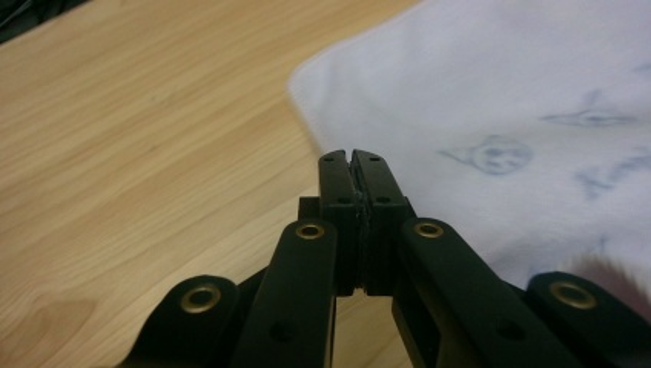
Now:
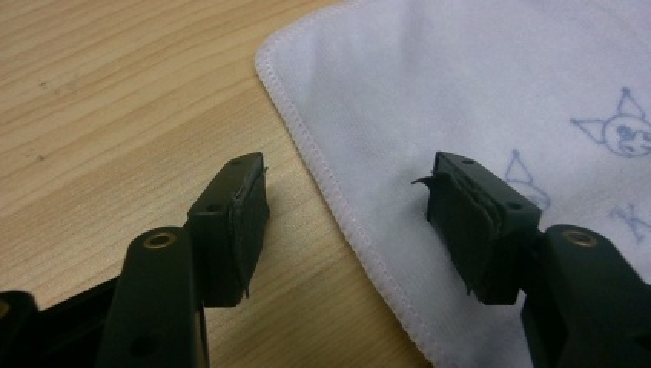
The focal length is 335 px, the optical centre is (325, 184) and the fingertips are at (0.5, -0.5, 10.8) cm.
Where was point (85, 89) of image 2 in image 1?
[180, 100]
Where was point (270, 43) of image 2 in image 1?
[297, 71]
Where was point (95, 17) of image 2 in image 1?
[185, 50]
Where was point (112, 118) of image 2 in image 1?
[199, 119]
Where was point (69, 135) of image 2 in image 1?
[171, 132]
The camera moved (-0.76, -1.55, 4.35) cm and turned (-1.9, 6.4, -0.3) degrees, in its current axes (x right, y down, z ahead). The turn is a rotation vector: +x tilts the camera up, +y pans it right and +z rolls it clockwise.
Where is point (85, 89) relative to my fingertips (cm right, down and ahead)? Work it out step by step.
Same point in image 1: (180, 100)
Lens distortion: small
Corrected for the turn = (180, 100) rotated by (1.9, -6.4, 0.3) degrees = (132, 82)
Parallax in x = 132 − 85 = 47 px
Pixels from centre = 132 − 325 = -193 px
Depth = (focal length × move right − pixels from centre × move ahead) ÷ parallax = (335 × (-0.76) − (-193) × 4.35) ÷ 47 = (-254.6 − (-839.55)) ÷ 47 = 584.95 ÷ 47 = 12.4 cm
Right of the camera = (x − centre x) × depth ÷ focal length = (85 − 325) × 12.4 ÷ 335 = -8.9 cm
Down from the camera = (y − centre y) × depth ÷ focal length = (89 − 184) × 12.4 ÷ 335 = -3.5 cm
From the fingertips = (right, down, depth) − fingertips = (-8.9, -3.5, 12.4) − (0.5, -0.5, 10.8) = (-9.4, -3.0, 1.6) cm
Is that point where the fingertips would close? no
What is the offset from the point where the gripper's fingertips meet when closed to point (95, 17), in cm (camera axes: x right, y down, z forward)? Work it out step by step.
Same point in image 1: (185, 50)
Lens distortion: small
Corrected for the turn = (185, 50) rotated by (1.9, -6.4, 0.3) degrees = (137, 28)
Parallax in x = 137 − 95 = 42 px
Pixels from centre = 137 − 325 = -188 px
Depth = (focal length × move right − pixels from centre × move ahead) ÷ parallax = (335 × (-0.76) − (-188) × 4.35) ÷ 42 = (-254.6 − (-817.8)) ÷ 42 = 563.2 ÷ 42 = 13.4 cm
Right of the camera ≈ -9.3 cm
Down from the camera ≈ -6.8 cm
From the fingertips = (right, down, depth) − fingertips = (-9.3, -6.8, 13.4) − (0.5, -0.5, 10.8) = (-9.8, -6.3, 2.6) cm
Is that point where the fingertips would close? no
